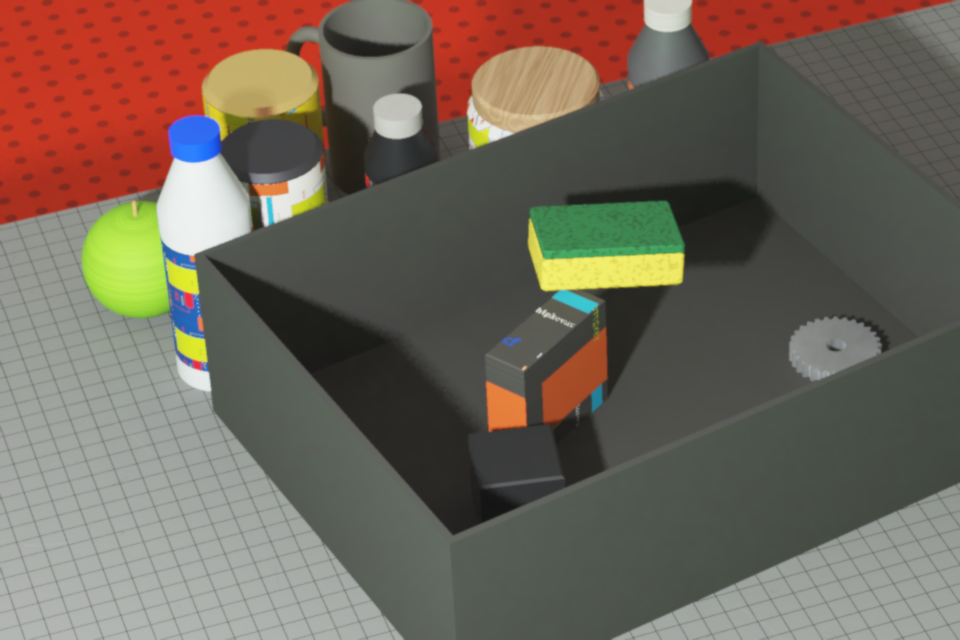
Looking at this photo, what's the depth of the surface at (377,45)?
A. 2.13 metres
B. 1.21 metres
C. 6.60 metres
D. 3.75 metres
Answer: A. 2.13 metres
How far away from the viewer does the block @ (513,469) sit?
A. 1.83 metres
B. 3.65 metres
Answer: A. 1.83 metres
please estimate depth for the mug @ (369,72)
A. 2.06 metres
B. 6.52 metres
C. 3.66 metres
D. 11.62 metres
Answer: A. 2.06 metres
